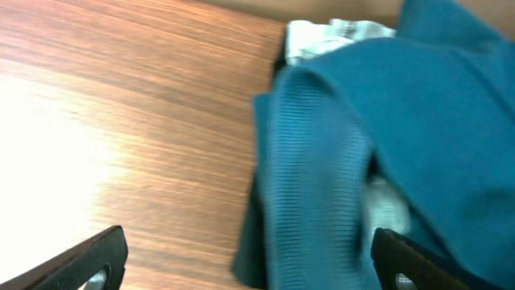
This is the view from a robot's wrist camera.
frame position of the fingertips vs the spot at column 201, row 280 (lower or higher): higher
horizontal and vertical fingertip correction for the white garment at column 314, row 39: 4.7 cm to the right; 6.1 cm up
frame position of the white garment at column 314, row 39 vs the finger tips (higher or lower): higher
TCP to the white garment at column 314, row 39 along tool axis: 15.4 cm
